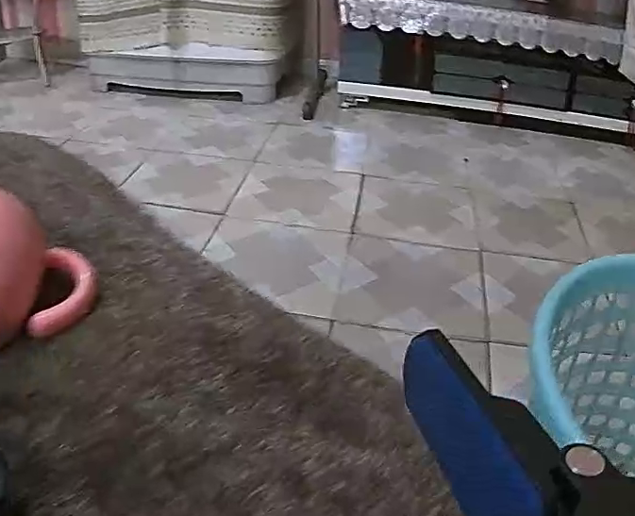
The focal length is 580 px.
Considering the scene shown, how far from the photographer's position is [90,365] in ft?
0.85

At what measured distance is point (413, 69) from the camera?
1.94m

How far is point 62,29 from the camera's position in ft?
7.33

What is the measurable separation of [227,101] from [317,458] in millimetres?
1910

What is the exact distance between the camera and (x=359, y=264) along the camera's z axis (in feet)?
4.09

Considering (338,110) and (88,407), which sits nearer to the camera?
(88,407)

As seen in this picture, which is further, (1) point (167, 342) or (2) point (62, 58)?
(2) point (62, 58)

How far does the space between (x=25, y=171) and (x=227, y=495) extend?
305 millimetres

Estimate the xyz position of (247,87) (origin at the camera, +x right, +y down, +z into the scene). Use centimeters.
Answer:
(-23.4, -59.5, 196.9)

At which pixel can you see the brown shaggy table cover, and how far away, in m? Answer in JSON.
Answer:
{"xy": [208, 425], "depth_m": 0.245}

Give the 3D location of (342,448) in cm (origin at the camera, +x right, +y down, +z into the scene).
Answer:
(1.4, 8.1, 24.3)

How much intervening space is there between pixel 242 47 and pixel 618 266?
5.661ft

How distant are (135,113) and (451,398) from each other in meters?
1.96

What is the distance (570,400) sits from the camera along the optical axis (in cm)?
43.1

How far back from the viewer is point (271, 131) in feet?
5.94

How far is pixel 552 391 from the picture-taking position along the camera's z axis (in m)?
0.28

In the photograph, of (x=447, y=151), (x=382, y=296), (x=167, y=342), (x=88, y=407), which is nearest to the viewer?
(x=88, y=407)

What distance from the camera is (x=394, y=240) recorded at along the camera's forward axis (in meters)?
1.33
